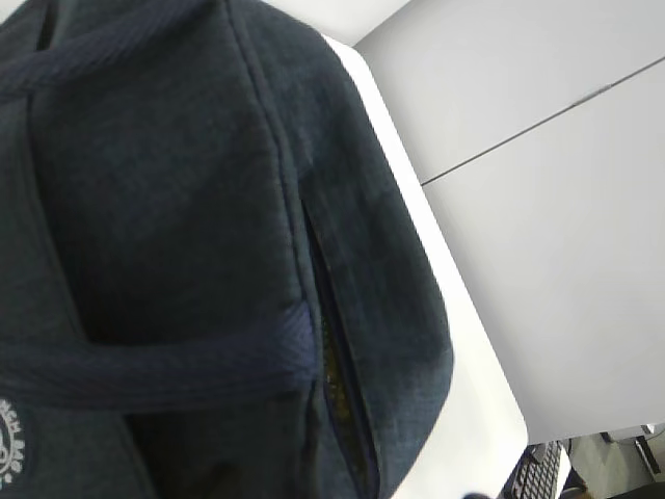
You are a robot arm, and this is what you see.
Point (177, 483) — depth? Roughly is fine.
About 15 cm.
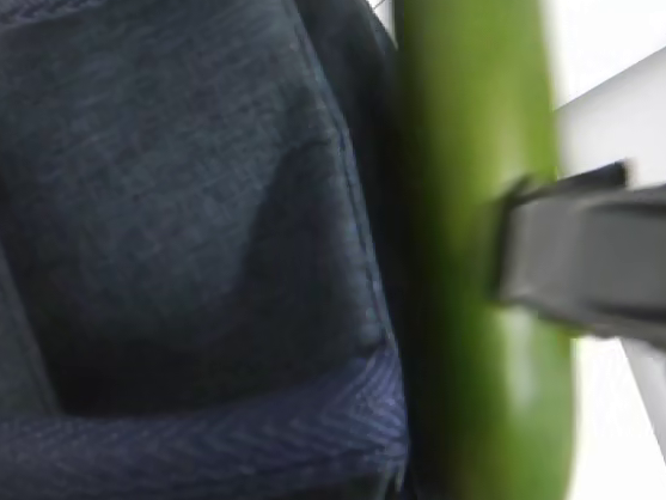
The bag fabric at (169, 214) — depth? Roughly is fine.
About 12 cm.
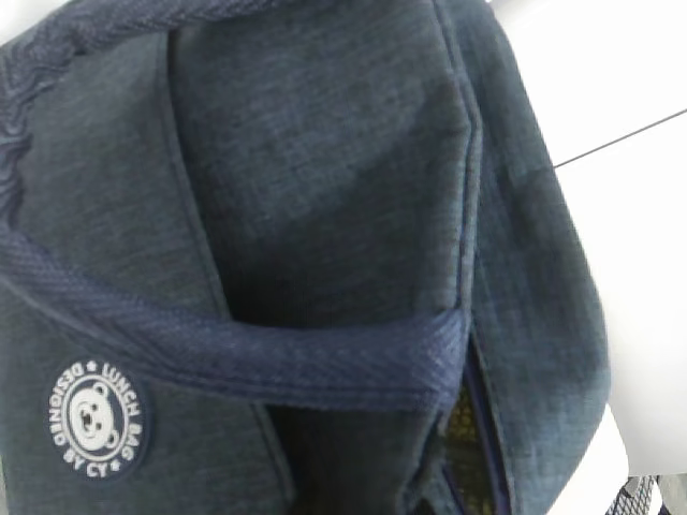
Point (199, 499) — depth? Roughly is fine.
About 13 cm.
